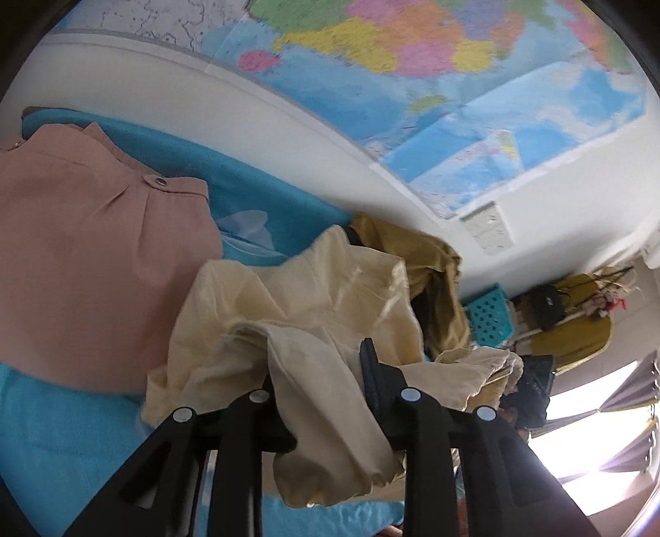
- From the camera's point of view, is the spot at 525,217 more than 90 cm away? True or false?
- False
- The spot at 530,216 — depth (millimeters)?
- Roughly 414 mm from the viewpoint.
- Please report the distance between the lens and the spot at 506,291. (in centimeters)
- Looks like 90.2 cm.
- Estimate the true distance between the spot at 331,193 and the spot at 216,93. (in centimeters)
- 20.4 cm or so.
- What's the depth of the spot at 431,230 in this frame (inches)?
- Roughly 17.5 in from the viewpoint.
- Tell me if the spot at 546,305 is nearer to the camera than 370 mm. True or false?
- False
